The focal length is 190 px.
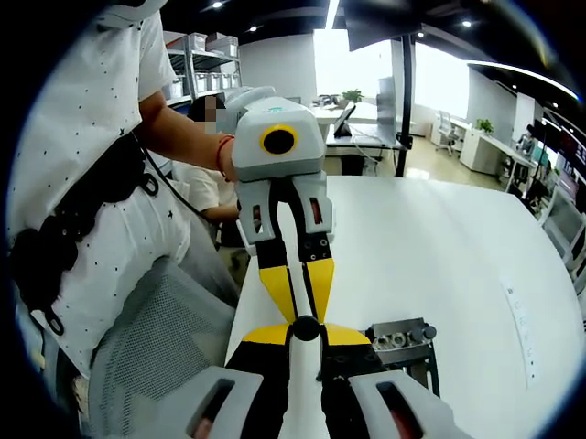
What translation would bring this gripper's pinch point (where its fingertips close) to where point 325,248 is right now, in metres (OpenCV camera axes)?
(0.015, -0.049, 0.022)

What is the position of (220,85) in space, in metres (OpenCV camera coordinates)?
(-0.966, -1.752, 1.687)

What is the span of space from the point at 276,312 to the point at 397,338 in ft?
0.63

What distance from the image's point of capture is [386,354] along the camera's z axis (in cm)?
19.3

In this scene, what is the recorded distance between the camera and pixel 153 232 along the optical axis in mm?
186

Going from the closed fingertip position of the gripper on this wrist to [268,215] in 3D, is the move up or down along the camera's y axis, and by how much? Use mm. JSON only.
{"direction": "up", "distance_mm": 75}

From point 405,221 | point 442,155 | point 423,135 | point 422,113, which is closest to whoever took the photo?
point 405,221

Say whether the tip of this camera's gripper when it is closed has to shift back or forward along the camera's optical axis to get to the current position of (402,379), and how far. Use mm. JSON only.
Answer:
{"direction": "back", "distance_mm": 79}

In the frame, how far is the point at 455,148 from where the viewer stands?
2.75 meters

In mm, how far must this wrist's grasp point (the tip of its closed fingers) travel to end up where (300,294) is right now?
201

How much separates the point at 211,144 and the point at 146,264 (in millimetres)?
191

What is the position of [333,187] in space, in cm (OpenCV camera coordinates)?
(10.0, -13.6, 57.6)

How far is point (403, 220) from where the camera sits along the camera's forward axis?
1.442 ft

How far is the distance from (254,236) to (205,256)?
0.23 meters

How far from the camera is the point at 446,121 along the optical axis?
263.7 cm

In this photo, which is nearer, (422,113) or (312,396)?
(312,396)

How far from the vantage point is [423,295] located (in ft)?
0.94

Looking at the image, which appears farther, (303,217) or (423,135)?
(423,135)

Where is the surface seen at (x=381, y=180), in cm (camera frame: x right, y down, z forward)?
(26.8, -17.1, 59.6)

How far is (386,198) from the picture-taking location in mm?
518

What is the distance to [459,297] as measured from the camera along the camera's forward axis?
0.873 ft

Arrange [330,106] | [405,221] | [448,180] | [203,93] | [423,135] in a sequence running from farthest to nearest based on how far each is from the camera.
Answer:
[423,135], [330,106], [448,180], [203,93], [405,221]

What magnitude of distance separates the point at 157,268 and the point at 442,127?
15.219 ft

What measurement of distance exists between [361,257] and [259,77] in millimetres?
4500

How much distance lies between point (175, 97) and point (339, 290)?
1866 mm

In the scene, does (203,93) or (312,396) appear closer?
(312,396)

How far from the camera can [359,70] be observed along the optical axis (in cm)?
279.9
